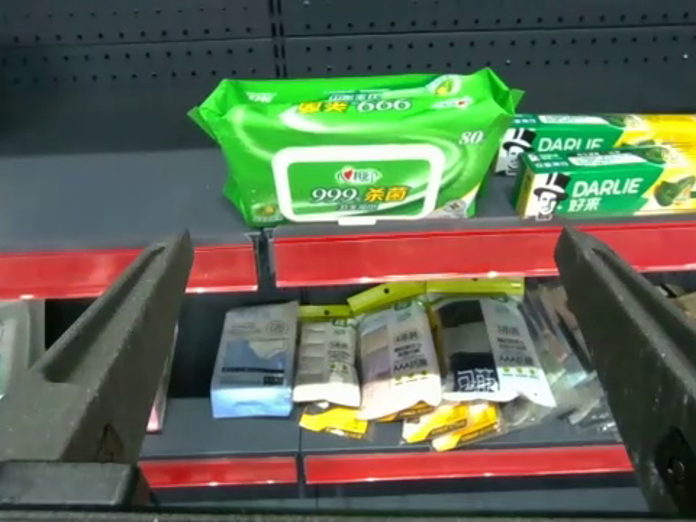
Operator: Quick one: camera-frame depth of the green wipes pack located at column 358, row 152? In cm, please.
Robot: 31.0
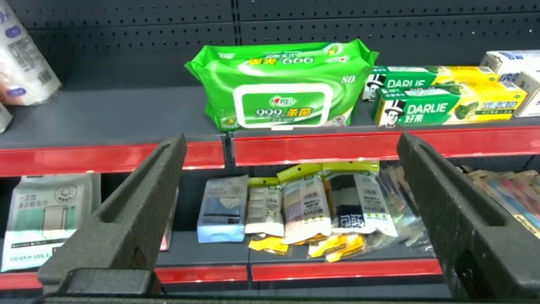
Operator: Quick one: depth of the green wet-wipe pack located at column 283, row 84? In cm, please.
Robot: 31.0
